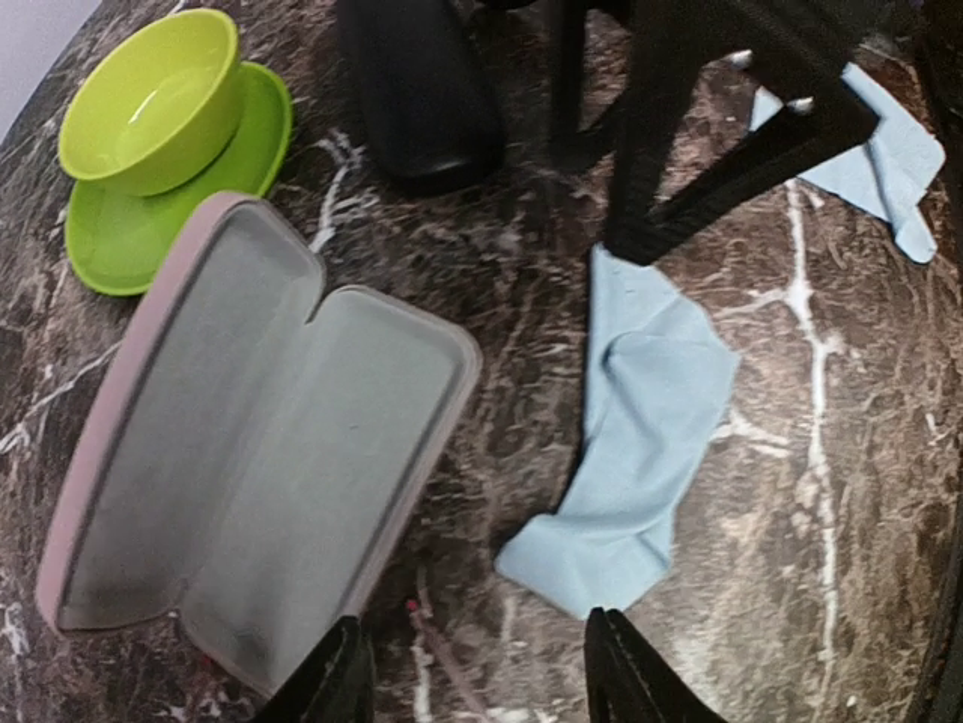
(1) Quick check: fingertips to the green saucer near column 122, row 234, along the approach axis, how far in cm? Roughly is fine. Write numbers in words.
Solution: eighteen centimetres
(2) Which way, and how far, should the hand shift sideways to be centered on the light blue cloth near column 884, row 176 in cm? Roughly is fine. Write numbers in words.
Solution: twenty-two centimetres to the right
(3) Should the TCP slide left or right to align with the green saucer?
Solution: left
(4) Quick one: in the hand's frame, is the green saucer up or down from the tool line, and how far in cm? Roughly is fine. Write numbers in words.
Solution: six centimetres up
(5) What forward distance along the tool axis separates the fingertips from the light blue cloth near column 884, row 176 in cm? Roughly is fine. Write numbers in words.
Solution: sixteen centimetres
(6) How far left or right should I steer the arm to line up with the light-blue cloth near column 659, row 375 in cm? Roughly is fine. Write numbers in words.
Solution: seven centimetres to the right
